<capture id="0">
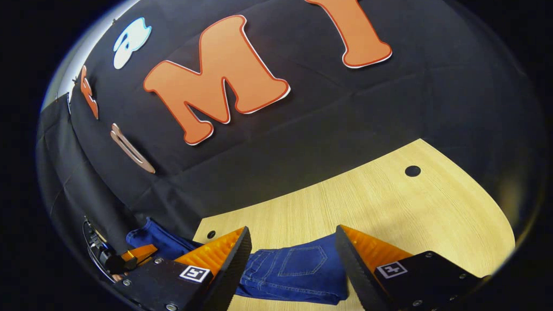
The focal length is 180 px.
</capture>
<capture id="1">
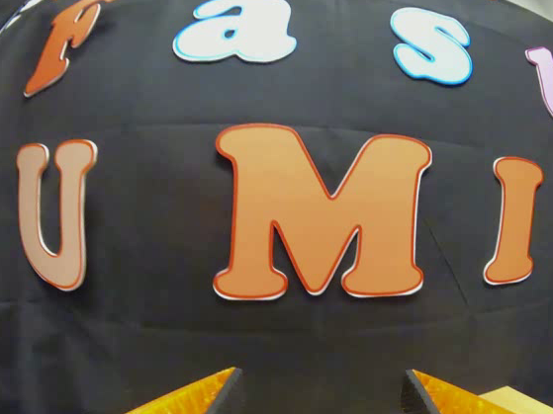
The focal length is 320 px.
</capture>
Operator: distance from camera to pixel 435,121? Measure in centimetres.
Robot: Approximately 49.1 centimetres
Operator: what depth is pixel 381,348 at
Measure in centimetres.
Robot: Approximately 50.1 centimetres
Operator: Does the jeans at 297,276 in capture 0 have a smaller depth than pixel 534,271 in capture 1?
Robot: Yes
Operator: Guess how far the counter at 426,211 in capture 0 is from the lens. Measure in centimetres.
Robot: Approximately 27.2 centimetres
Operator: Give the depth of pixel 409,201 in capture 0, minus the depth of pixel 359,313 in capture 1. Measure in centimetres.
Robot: -16.6 centimetres
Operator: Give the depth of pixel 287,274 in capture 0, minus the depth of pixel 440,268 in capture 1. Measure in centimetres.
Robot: -19.1 centimetres
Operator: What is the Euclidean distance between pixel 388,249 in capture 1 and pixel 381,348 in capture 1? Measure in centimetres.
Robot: Approximately 21.6 centimetres
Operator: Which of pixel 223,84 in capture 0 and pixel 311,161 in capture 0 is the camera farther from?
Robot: Pixel 311,161 in capture 0
